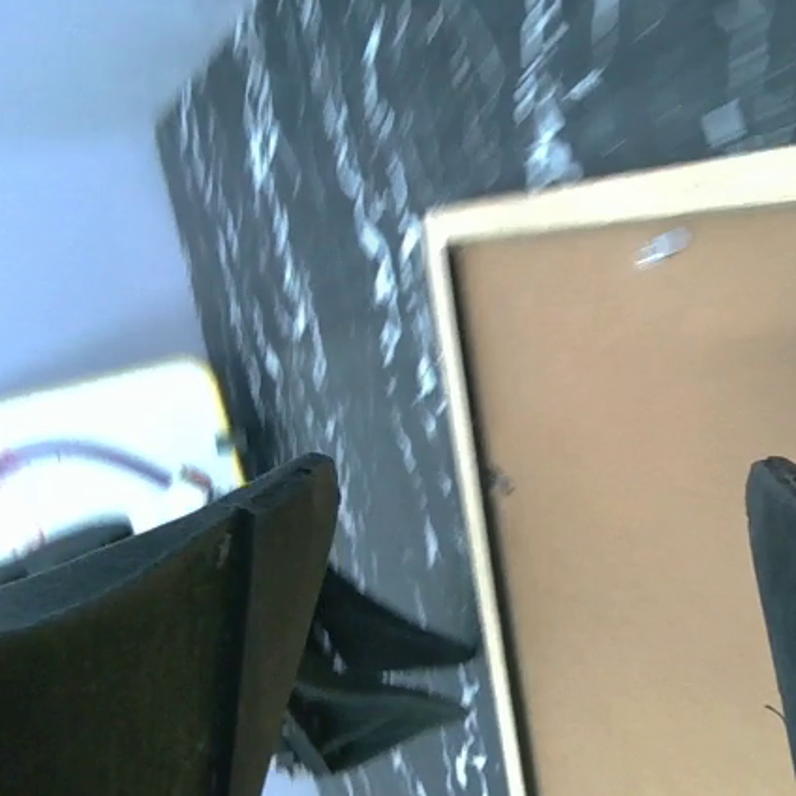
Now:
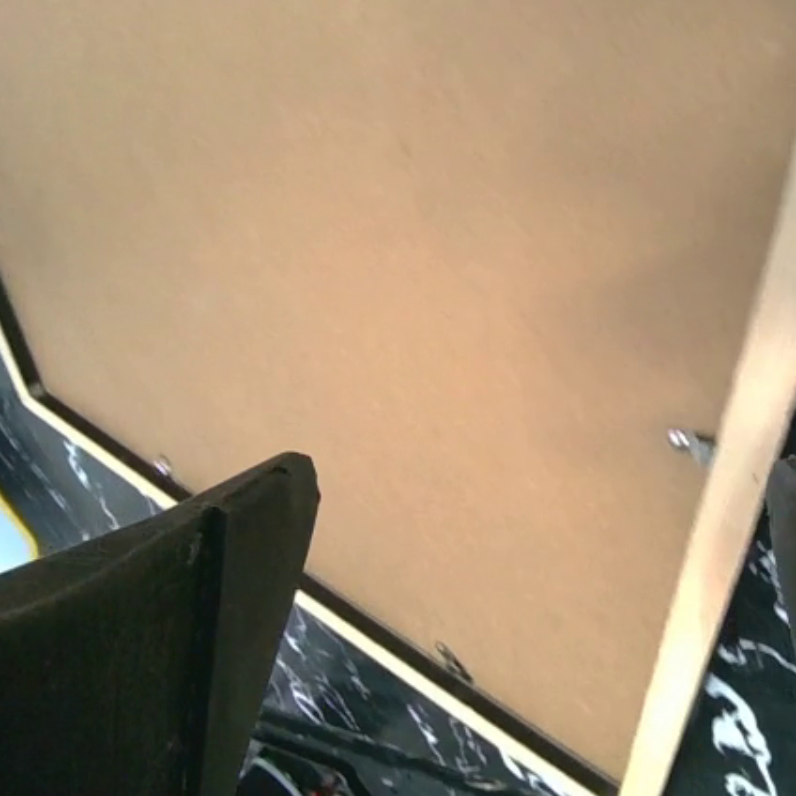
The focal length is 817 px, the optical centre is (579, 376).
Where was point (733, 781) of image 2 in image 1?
out of view
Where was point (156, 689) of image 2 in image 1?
on the gripper
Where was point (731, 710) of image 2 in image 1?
out of view
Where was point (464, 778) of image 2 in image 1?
out of view
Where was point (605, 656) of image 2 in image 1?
out of view
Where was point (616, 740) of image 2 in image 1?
out of view
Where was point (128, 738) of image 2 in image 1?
on the gripper
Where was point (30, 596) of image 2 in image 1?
on the gripper
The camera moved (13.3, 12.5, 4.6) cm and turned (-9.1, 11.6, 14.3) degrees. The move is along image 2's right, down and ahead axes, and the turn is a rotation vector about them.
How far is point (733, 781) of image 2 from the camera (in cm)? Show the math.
In image 1: out of view, so can't triangulate
Depth: about 30.7 cm
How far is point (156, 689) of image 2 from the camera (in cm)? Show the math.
In image 1: it moves with the camera, so can't triangulate
Depth: about 9.2 cm
